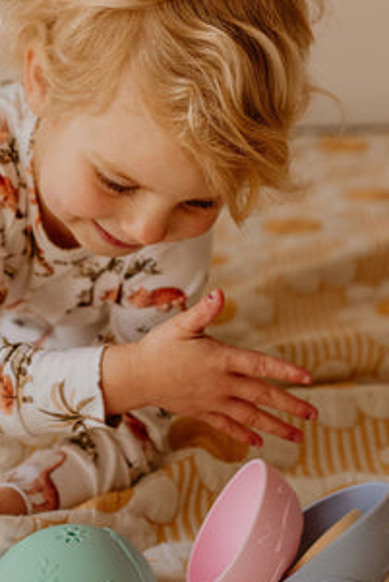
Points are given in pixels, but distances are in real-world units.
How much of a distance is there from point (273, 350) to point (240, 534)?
41cm

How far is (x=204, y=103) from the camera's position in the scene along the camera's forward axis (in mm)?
869

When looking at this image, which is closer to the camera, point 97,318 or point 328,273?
point 97,318

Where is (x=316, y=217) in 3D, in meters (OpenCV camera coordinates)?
(0.15, -0.09, 1.61)

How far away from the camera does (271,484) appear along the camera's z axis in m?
0.84

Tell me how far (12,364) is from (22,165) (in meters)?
0.18

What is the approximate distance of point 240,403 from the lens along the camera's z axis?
934mm

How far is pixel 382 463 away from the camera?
3.59ft

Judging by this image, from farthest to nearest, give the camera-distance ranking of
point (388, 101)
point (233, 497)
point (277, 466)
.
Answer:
point (388, 101) > point (277, 466) > point (233, 497)

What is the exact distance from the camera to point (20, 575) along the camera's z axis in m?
0.82

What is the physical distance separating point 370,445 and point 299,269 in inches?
13.2

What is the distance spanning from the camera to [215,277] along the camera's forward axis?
1430 millimetres

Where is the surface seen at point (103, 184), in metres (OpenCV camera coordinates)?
(-0.07, -0.08, 0.93)

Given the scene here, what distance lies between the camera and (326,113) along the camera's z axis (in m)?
1.98

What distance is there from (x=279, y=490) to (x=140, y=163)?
0.80ft

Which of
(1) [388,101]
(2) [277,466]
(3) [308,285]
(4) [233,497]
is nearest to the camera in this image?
(4) [233,497]

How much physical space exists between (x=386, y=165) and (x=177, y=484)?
2.93ft

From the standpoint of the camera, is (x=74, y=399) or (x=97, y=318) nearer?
(x=74, y=399)

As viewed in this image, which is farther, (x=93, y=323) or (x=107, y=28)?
(x=93, y=323)

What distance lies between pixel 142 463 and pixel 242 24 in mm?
373

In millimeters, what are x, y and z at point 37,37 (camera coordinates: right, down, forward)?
(-121, -196, 979)

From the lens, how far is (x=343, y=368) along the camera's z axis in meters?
1.24

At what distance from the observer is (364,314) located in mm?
1379
